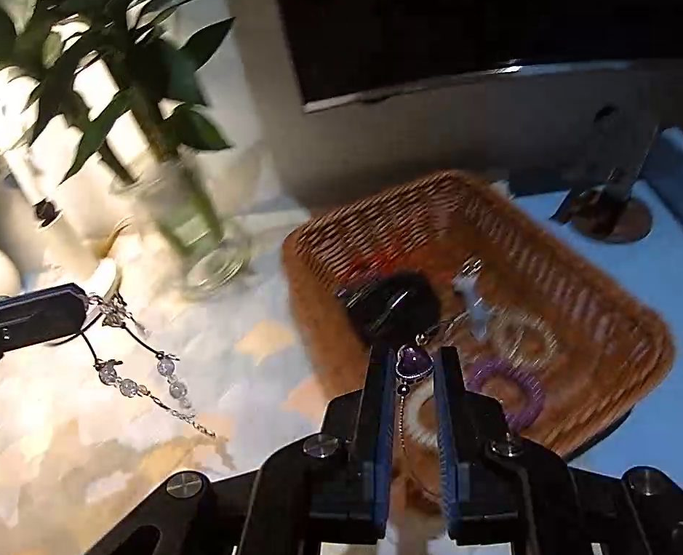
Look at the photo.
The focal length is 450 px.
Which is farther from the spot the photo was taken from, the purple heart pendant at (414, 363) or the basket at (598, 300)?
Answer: the basket
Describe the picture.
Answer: A black gripper holds a chain with a purple heart pendant over a brown woven basket of small accessories, with a leafy plant in a glass vase and a dark screen behind.
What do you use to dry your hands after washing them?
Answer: A towel
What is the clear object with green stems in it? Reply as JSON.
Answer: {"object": "glass vase"}
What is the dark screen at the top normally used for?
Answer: Displaying images or video
